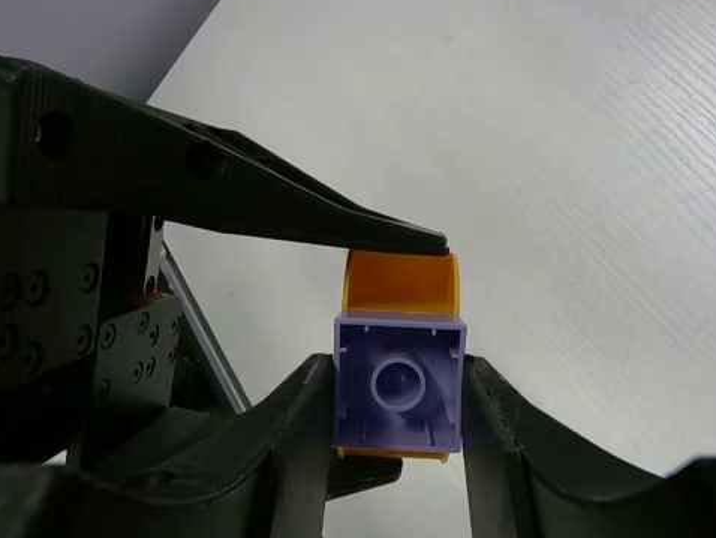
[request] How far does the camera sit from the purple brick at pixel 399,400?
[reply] 0.144 meters
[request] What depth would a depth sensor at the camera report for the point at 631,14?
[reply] 0.335 meters
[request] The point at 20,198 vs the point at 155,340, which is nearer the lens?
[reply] The point at 20,198
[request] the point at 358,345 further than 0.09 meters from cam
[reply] Yes
